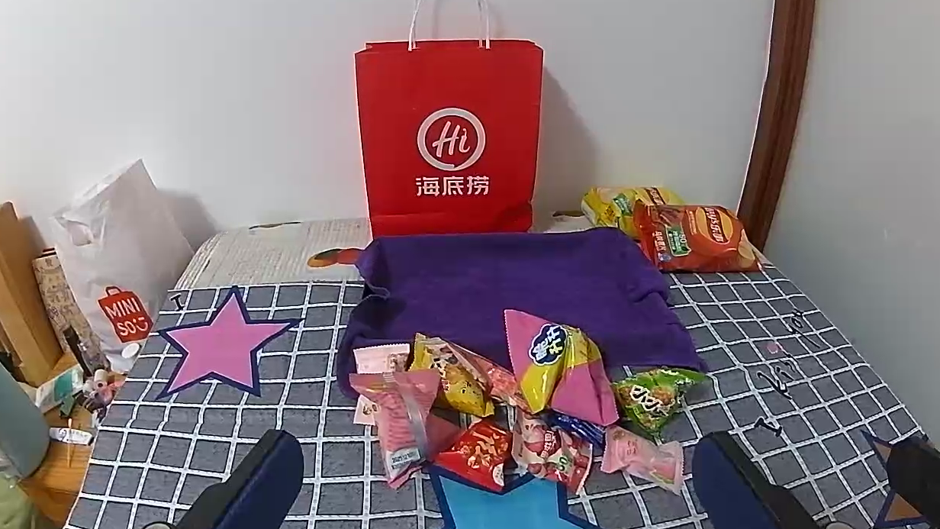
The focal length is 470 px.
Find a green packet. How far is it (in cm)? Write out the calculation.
Pixel: (648, 398)
Edge pixels: (629, 420), (668, 367)
Size in pixels = √((668 − 629)² + (420 − 367)²) = 66 px
Physical size ≈ 5.8 cm
Distance = focal length × physical size ÷ size in pixels = 470 × 5.8 ÷ 66 = 41.3 cm
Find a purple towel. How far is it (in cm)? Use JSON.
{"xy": [449, 288], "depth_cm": 56.1}
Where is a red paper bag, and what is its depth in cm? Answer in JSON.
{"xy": [449, 113], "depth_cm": 54.1}
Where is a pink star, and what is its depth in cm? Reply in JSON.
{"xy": [220, 347], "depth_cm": 45.9}
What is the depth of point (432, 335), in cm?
49.3
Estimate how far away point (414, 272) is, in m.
0.581
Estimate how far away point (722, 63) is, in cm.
66.9
